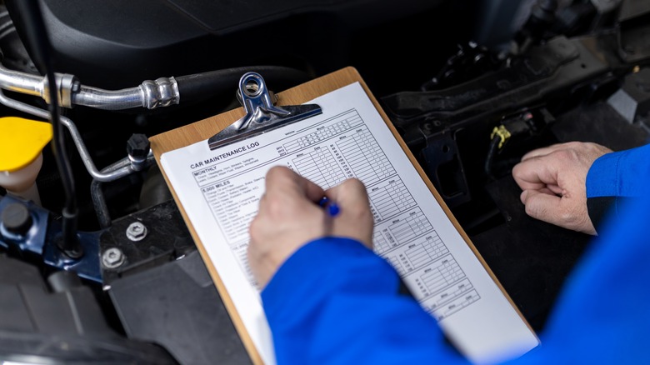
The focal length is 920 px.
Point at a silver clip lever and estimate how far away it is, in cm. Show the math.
Location: (260, 112)
Edges: (207, 140), (316, 104)
Span in the image = √((316 - 207)² + (140 - 104)²) = 115 px
Real span ≈ 11.8 cm
Depth = focal length · real span / span in the image = 920 · 11.8 / 115 = 94.4 cm
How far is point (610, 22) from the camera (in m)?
1.23
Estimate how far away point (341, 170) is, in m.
0.94
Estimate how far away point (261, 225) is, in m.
0.81
